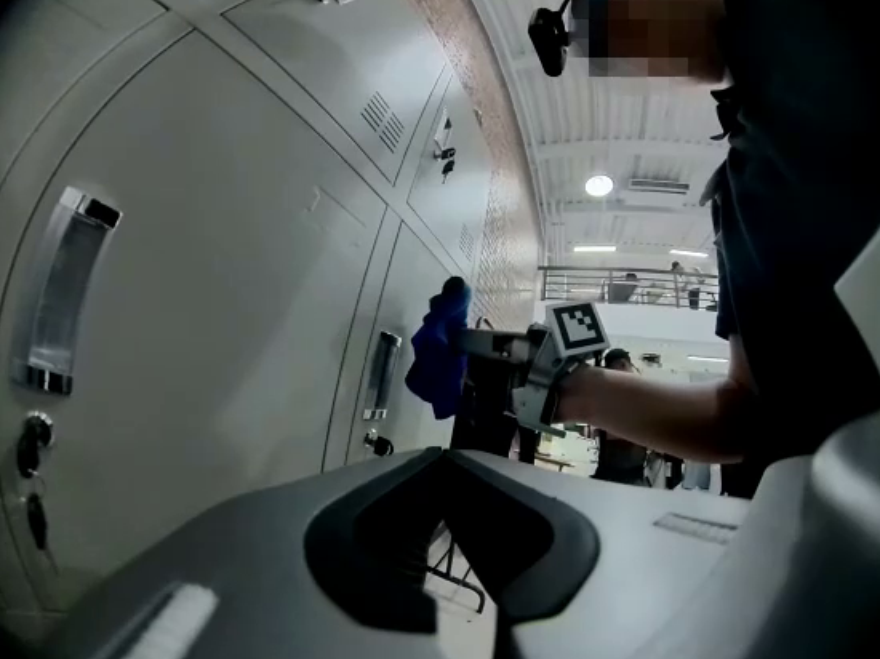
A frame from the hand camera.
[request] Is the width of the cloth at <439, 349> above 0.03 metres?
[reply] yes
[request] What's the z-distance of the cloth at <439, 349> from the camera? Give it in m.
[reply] approx. 0.282 metres
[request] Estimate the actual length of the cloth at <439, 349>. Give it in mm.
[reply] approx. 159 millimetres
